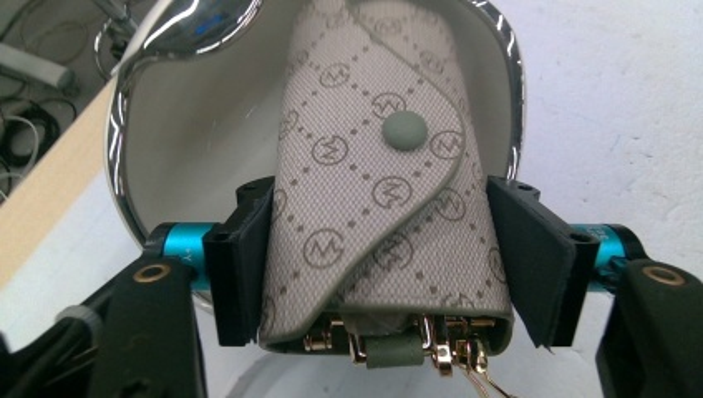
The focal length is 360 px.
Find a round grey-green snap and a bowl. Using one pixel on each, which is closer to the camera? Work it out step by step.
Round grey-green snap: at (403, 131), depth ~ 9.1 cm
Bowl: at (166, 156), depth ~ 11.3 cm
Depths: 9.1 < 11.3
Closer: round grey-green snap
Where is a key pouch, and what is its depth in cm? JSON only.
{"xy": [382, 206], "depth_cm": 8.5}
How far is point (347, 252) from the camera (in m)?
0.080
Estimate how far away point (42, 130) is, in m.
1.117
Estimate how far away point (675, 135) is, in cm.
17.4
